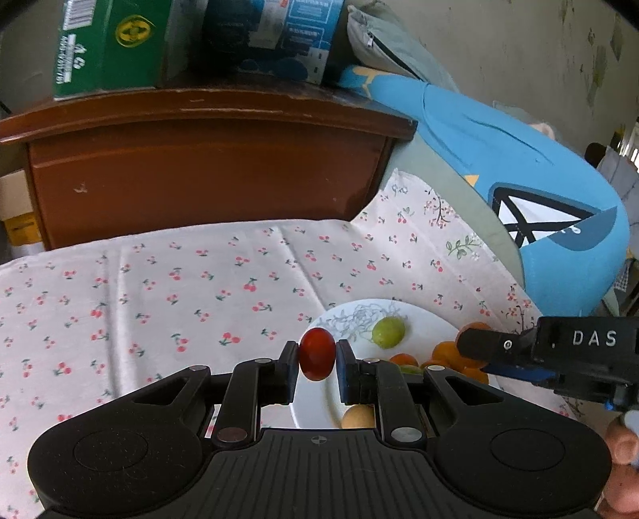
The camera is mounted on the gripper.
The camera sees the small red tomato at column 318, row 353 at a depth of 14 centimetres.
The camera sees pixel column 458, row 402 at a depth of 7 centimetres.
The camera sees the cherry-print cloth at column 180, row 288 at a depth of 27 centimetres.
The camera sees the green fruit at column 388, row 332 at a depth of 26 centimetres.
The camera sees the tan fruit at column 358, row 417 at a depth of 19 centimetres.
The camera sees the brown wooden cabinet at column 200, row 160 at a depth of 28 centimetres.
